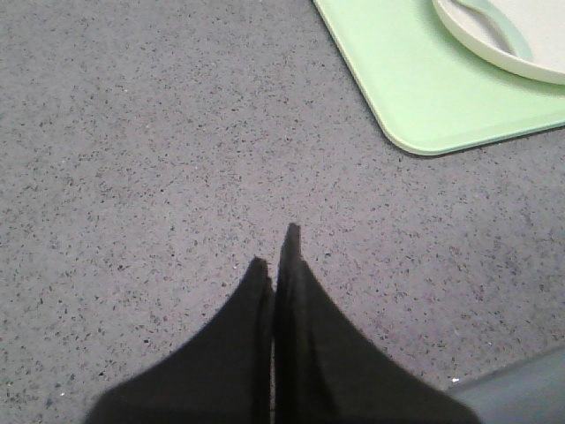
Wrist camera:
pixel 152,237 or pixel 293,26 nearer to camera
pixel 152,237
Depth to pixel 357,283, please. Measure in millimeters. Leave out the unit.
284
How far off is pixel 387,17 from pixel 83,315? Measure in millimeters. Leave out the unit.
378
